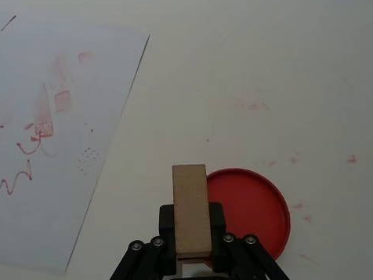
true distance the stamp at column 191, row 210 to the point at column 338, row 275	146 mm
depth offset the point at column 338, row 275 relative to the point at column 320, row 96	-53 mm
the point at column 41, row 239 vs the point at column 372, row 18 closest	the point at column 41, row 239
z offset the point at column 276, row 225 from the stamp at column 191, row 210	60 mm
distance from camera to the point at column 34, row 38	294 mm
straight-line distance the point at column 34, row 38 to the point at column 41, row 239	189 mm
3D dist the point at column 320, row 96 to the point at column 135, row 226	200 mm
